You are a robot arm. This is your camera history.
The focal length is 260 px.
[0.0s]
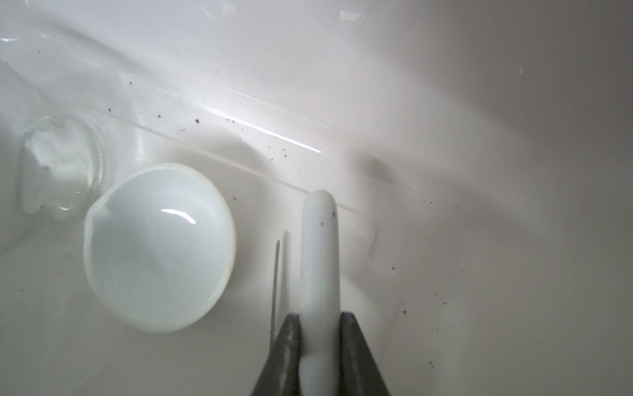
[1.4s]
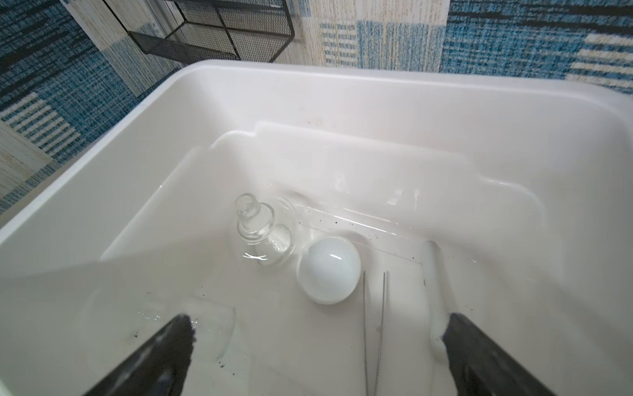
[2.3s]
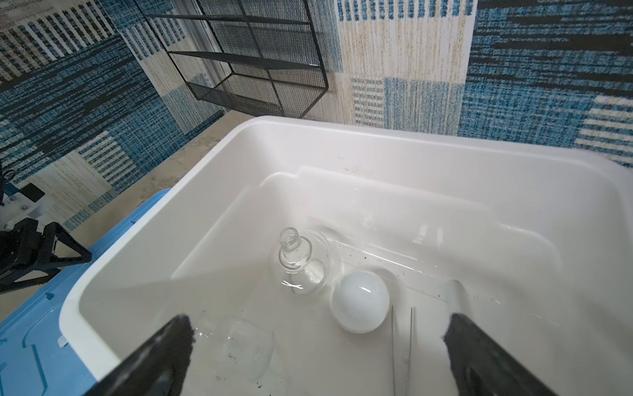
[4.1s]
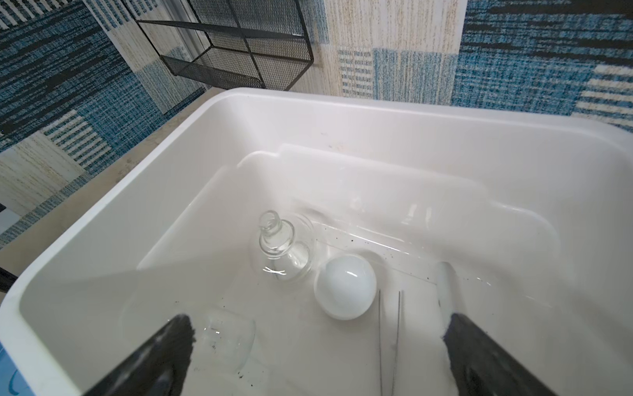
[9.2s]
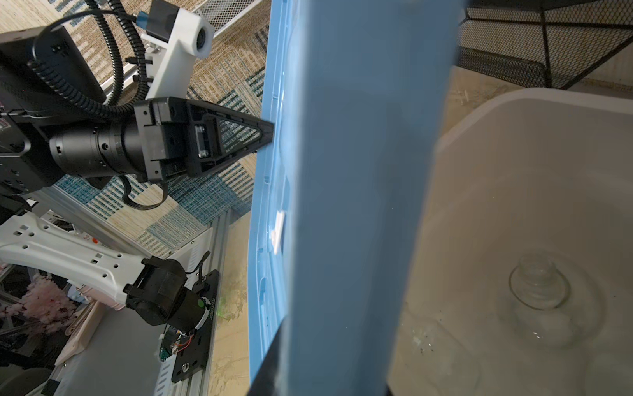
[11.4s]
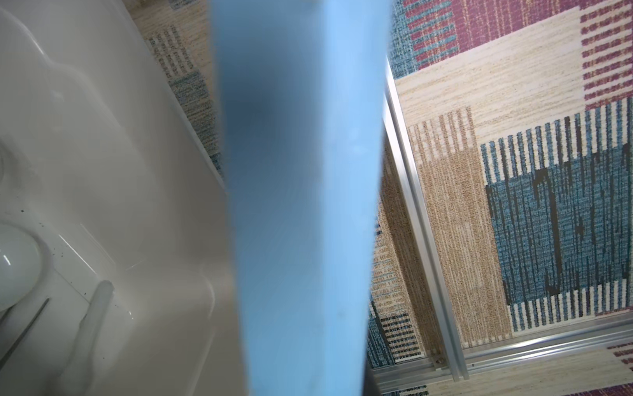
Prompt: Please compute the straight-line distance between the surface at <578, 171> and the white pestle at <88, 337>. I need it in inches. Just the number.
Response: 27.6

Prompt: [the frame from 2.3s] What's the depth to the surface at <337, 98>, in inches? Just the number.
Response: 21.2

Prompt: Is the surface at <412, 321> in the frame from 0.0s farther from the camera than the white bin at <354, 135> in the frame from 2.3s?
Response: nope

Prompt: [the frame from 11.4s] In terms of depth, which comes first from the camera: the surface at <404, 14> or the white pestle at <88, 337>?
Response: white pestle at <88, 337>

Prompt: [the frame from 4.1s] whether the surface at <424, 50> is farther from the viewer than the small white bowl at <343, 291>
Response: yep

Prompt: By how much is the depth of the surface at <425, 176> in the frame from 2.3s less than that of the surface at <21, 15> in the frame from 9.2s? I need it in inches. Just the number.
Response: 9.7

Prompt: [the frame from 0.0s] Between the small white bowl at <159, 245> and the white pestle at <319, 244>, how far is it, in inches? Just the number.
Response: 3.6

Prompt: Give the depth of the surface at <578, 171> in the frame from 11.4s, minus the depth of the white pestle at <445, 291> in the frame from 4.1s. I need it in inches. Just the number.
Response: 6.2

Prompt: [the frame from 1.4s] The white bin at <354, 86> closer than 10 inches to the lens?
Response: yep

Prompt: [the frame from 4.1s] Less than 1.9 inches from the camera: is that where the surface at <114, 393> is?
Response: nope

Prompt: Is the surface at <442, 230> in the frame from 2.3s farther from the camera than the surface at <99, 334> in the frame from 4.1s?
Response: yep

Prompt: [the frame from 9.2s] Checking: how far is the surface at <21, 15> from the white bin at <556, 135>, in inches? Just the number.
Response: 34.3

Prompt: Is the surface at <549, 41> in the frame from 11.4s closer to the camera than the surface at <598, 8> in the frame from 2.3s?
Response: nope

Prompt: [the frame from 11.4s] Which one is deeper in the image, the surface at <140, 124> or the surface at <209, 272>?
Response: surface at <209, 272>

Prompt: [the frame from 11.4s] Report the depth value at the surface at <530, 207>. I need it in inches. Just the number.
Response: 18.1

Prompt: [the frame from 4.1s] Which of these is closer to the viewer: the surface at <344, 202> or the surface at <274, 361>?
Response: surface at <274, 361>

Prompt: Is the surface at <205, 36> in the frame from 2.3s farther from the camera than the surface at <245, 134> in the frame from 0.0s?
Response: yep

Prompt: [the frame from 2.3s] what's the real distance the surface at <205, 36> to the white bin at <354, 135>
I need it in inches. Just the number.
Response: 23.3

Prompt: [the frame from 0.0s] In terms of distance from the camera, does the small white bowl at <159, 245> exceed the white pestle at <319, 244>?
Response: yep

